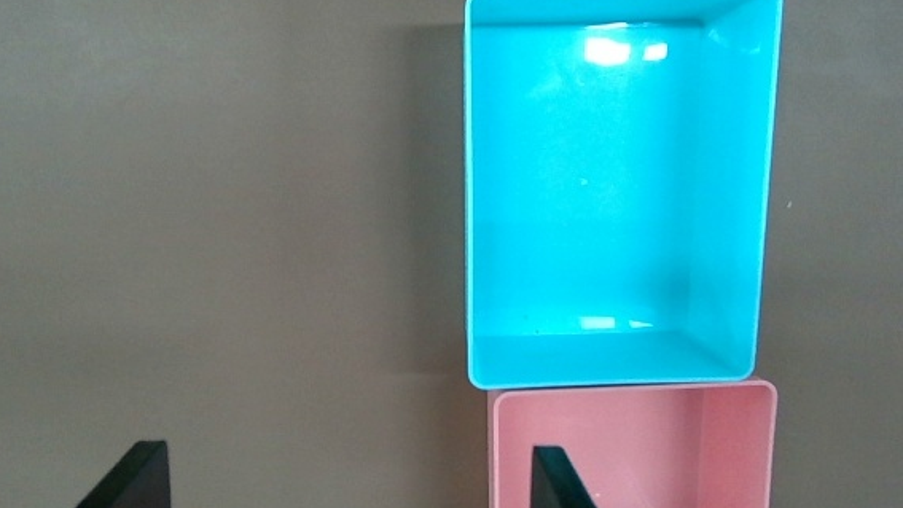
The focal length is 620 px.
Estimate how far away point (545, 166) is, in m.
0.579
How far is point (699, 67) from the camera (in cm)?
56.4
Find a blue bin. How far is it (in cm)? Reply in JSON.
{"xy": [621, 101], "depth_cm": 56.9}
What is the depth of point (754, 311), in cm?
50.1
